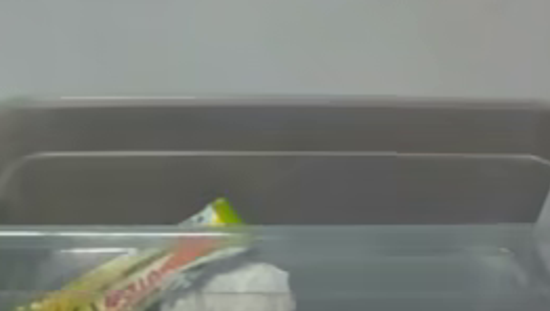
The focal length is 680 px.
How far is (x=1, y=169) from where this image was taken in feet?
1.074

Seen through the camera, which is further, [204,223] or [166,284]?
[204,223]

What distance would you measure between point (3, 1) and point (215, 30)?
176 millimetres

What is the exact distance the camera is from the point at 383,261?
0.907 feet

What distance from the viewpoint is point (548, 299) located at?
298mm

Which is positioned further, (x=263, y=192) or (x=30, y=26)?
(x=30, y=26)

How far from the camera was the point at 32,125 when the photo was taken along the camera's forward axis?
35.0 centimetres

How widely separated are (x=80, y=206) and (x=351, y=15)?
319 millimetres

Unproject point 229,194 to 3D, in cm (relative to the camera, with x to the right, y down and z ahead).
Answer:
(-2.6, 2.2, 38.7)

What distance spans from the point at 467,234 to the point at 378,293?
4.5 cm

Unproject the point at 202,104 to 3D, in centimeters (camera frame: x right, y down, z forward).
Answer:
(-3.9, -2.7, 37.0)

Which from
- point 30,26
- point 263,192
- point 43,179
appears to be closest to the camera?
point 43,179

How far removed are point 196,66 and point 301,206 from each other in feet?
0.816

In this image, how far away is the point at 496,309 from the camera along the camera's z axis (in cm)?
29.8

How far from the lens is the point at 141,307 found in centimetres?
28.0

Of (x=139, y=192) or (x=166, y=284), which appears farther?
(x=139, y=192)

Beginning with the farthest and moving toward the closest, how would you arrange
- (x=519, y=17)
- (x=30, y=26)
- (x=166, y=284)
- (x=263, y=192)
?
(x=519, y=17) > (x=30, y=26) > (x=263, y=192) > (x=166, y=284)

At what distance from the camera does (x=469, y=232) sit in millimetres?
273

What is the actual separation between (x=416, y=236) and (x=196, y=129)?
149mm

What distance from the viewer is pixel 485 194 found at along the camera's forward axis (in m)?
0.402

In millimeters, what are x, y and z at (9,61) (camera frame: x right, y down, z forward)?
(-228, -80, 583)

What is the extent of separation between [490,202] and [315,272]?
0.556 feet

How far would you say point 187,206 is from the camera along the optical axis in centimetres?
38.6
